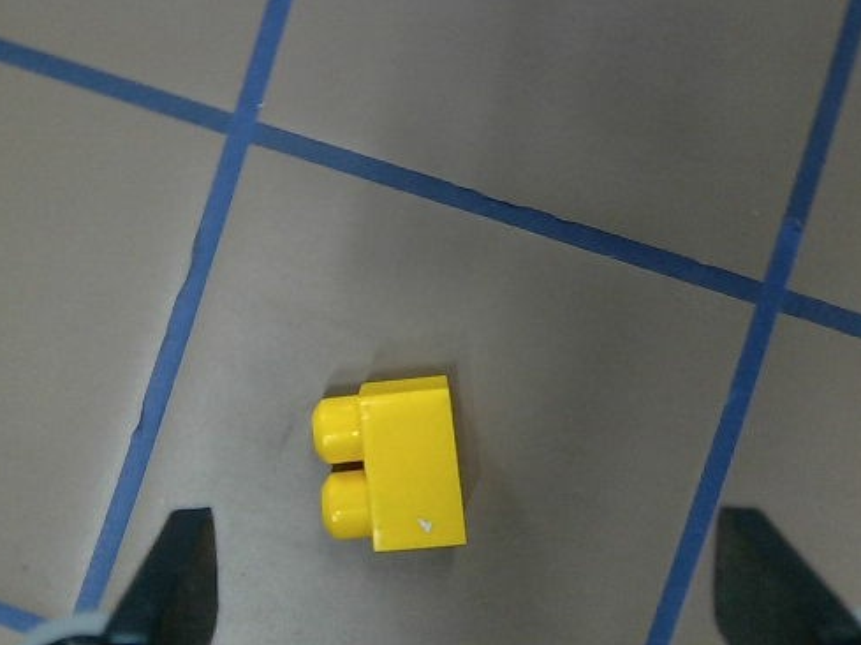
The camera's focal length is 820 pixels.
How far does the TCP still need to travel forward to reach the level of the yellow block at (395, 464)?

6 inches.

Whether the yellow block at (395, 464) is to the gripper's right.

No.

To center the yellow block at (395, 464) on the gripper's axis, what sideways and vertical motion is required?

Left: 1 inch; down: 2 inches.

